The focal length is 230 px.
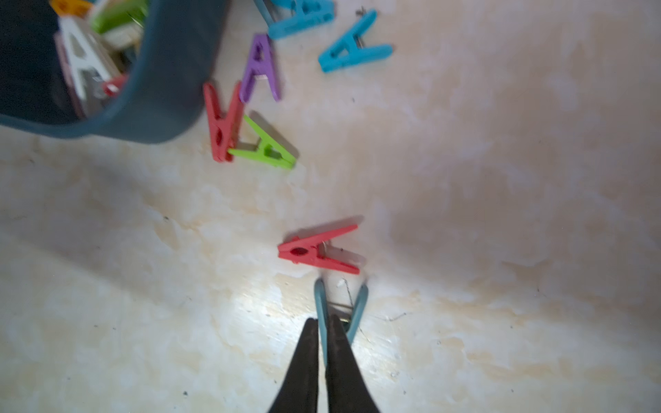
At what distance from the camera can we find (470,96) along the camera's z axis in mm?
158

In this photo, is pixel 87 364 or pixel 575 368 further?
pixel 87 364

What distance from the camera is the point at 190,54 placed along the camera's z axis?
0.15 meters

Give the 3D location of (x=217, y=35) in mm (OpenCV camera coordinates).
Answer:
(-79, -114, 169)

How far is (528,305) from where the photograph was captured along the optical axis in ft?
0.48

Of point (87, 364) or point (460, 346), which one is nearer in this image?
point (460, 346)

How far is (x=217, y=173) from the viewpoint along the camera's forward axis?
0.590 feet

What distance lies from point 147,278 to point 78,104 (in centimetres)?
13.5

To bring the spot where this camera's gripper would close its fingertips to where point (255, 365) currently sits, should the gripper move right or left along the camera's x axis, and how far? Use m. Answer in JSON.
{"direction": "left", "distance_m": 0.051}

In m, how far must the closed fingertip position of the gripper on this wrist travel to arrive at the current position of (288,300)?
0.08

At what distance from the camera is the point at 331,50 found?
0.530 ft

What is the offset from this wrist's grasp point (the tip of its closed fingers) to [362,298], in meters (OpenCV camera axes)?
(0.026, 0.011, 0.065)

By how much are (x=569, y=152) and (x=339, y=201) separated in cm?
15.1

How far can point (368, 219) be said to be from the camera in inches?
6.43

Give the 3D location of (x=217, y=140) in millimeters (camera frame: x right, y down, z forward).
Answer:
(-78, -42, 169)

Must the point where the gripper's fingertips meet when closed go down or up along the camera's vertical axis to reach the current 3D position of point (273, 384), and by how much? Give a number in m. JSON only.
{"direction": "down", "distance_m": 0.073}

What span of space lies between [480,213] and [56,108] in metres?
0.33

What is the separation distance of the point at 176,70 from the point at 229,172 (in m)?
0.07

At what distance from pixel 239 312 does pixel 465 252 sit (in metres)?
0.17

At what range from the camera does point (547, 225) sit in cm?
14.8

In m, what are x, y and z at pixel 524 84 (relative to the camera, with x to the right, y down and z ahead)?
(0.133, -0.073, 0.154)

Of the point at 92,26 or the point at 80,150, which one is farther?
the point at 80,150

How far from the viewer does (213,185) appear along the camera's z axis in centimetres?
18.0

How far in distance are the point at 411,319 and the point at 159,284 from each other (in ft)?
0.63

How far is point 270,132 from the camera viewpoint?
0.575ft
